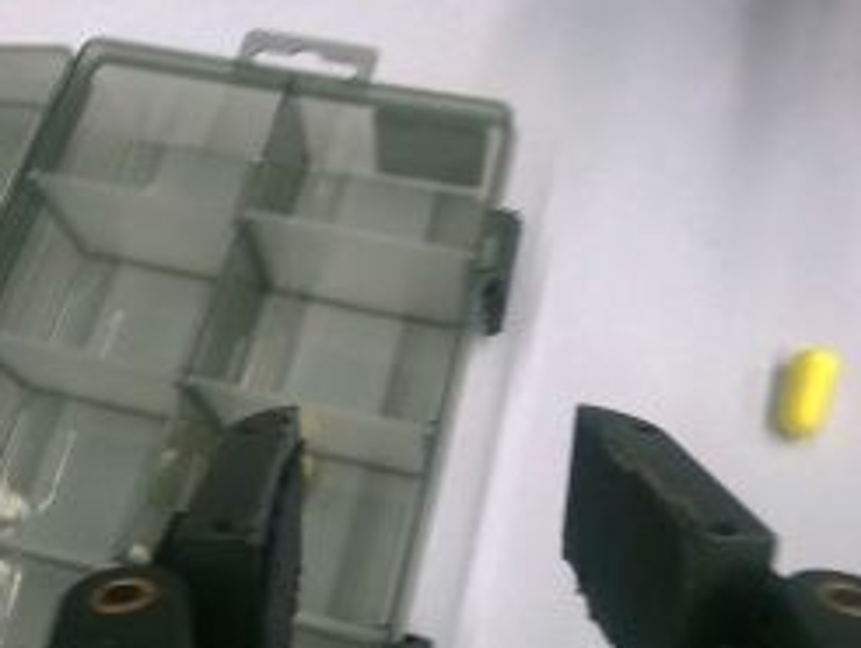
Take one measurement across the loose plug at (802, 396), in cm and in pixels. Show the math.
Real size ≈ 2.6 cm
Edges: (790, 435), (818, 348)
Size in pixels = √((818 - 790)² + (435 - 348)²) = 91 px
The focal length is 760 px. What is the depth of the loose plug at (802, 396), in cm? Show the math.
Distance = focal length · real size / size in pixels = 760 · 2.6 / 91 = 21.7 cm
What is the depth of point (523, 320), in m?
0.236
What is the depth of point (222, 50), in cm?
27.5
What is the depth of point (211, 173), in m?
0.257
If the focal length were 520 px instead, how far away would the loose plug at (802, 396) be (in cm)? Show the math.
Distance = focal length · real size / size in pixels = 520 · 2.6 / 91 = 14.9 cm
